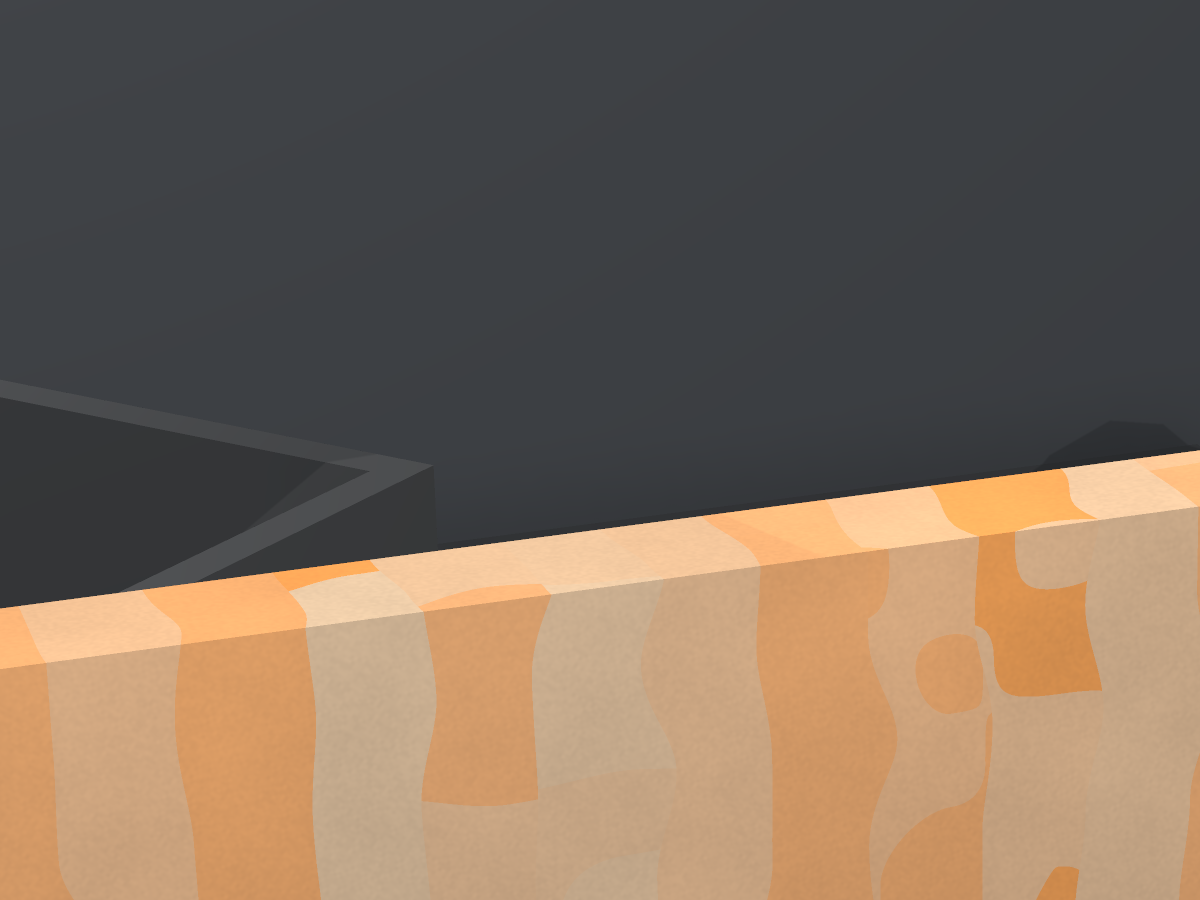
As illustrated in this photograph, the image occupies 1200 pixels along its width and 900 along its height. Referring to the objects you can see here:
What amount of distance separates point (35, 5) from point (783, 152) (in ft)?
1.026

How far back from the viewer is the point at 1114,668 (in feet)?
1.729

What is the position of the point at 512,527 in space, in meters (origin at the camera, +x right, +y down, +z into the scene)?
(-0.036, 0.032, 1.688)

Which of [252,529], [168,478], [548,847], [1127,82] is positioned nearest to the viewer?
[548,847]

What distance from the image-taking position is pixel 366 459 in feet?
3.644

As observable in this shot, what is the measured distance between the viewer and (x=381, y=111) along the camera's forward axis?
1617 millimetres

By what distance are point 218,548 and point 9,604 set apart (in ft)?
0.547

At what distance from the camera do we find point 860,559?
51.2 centimetres

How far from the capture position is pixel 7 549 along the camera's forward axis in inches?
46.85

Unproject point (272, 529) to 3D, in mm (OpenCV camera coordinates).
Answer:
(-85, 21, 1061)

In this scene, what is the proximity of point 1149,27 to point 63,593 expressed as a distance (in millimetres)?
679

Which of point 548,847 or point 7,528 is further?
point 7,528

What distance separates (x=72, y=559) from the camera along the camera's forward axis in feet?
3.858

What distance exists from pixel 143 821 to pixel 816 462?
4.040 feet

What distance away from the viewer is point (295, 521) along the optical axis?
1066 mm

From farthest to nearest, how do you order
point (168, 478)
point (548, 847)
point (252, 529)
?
point (168, 478), point (252, 529), point (548, 847)

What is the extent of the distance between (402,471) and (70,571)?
5.09 inches

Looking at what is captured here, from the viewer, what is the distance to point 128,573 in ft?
3.821

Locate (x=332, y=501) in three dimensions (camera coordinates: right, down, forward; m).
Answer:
(-0.071, 0.014, 1.079)

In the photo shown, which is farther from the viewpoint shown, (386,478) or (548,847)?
(386,478)

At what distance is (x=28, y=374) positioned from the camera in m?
1.610

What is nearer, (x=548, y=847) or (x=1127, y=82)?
(x=548, y=847)

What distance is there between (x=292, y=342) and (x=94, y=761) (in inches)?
45.26
